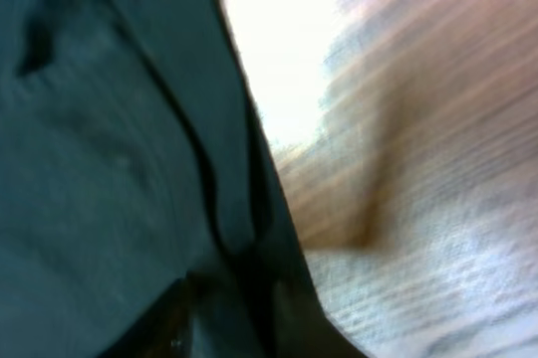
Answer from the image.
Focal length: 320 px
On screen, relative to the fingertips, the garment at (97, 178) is higher.
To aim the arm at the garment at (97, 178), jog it 2 in to the left and 1 in up.
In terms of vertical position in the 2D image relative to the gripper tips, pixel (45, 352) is further down.
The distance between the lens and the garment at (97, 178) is 5 in.
